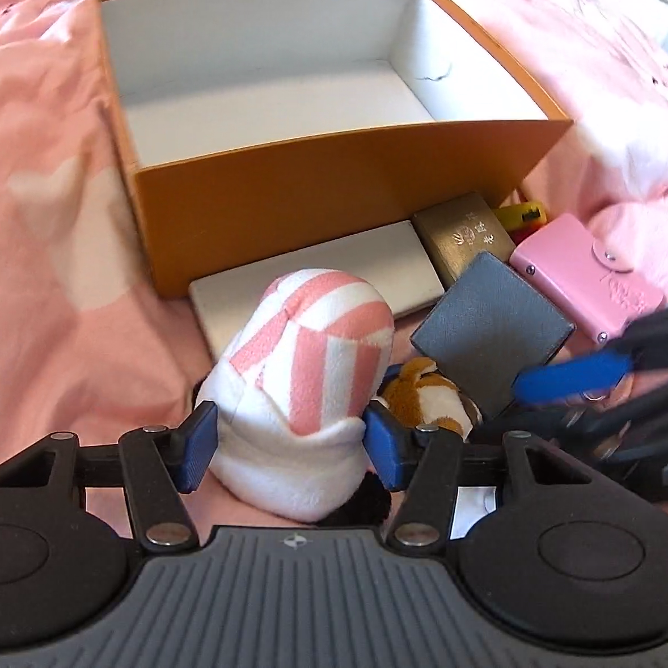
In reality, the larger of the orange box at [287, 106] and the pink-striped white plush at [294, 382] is the orange box.
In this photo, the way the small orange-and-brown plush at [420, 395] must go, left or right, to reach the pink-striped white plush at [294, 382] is left.
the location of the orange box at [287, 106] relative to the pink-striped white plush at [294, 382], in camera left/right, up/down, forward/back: 0.5 centimeters left, 20.1 centimeters up and 20.7 centimeters forward
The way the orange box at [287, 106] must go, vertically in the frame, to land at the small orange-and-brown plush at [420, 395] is down.
